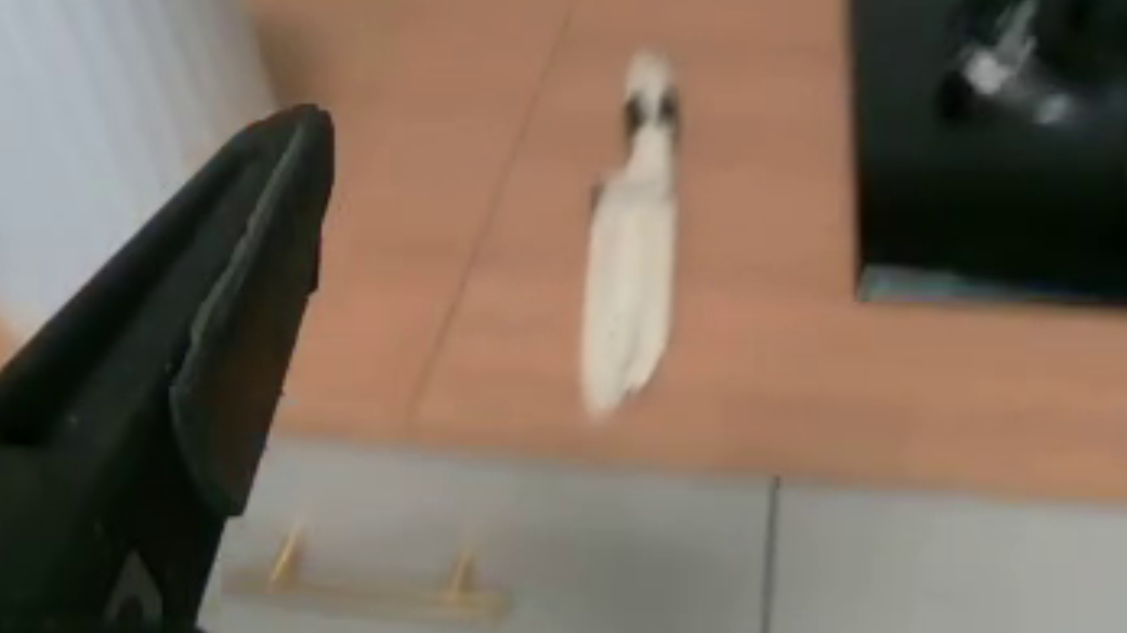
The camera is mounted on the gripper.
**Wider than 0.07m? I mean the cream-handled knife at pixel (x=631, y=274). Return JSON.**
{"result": false}

